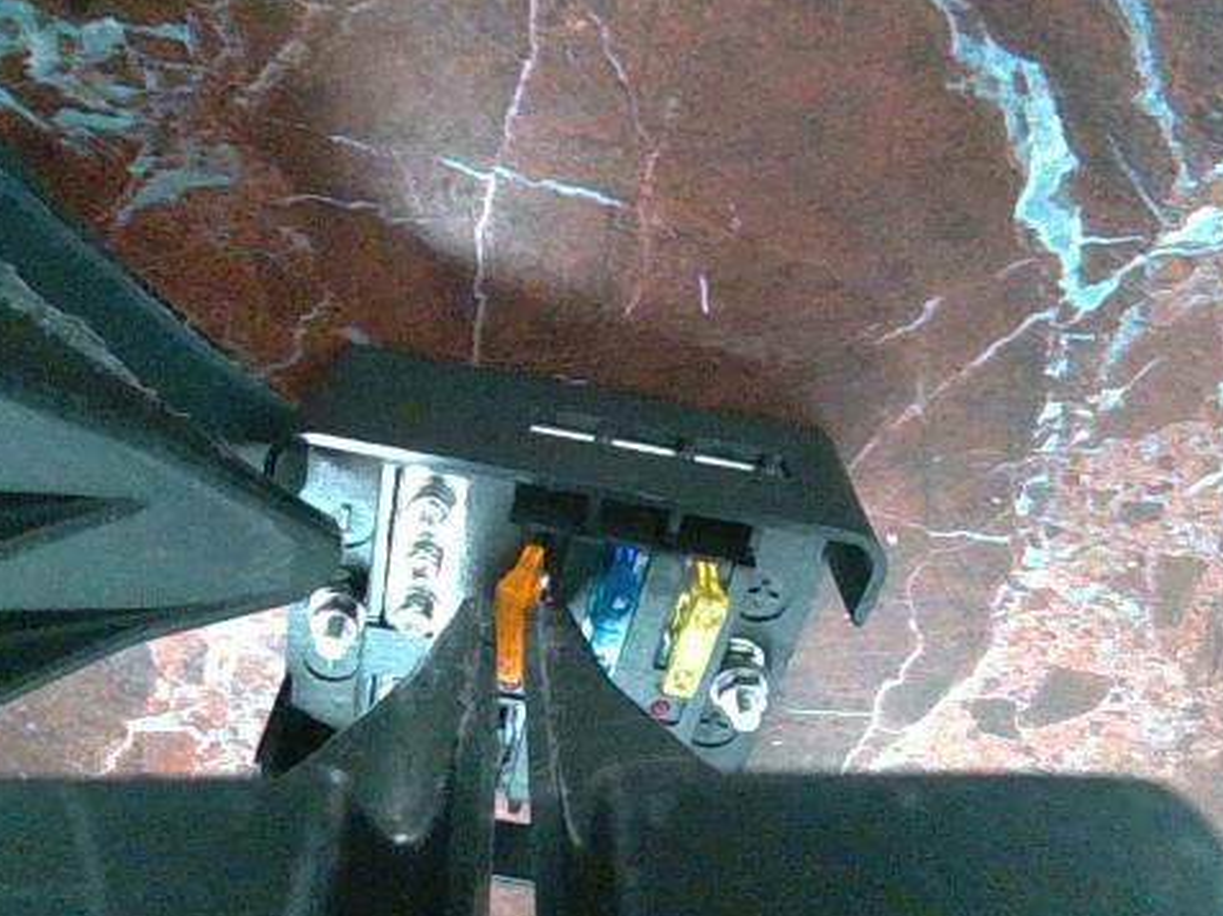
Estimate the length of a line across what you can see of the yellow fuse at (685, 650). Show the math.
True span ≈ 2.1 cm
Edge pixels: (668, 693), (717, 571)
Span in pixels = √((717 − 668)² + (693 − 571)²) = 131 px
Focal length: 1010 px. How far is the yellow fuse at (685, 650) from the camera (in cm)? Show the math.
Distance = focal length × true span ÷ span in pixels = 1010 × 2.1 ÷ 131 = 16.2 cm
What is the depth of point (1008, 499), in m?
0.169
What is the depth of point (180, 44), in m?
0.141
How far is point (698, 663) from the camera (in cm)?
15.3
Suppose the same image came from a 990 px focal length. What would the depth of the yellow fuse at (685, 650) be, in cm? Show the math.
Distance = focal length × true span ÷ span in pixels = 990 × 2.1 ÷ 131 = 15.9 cm
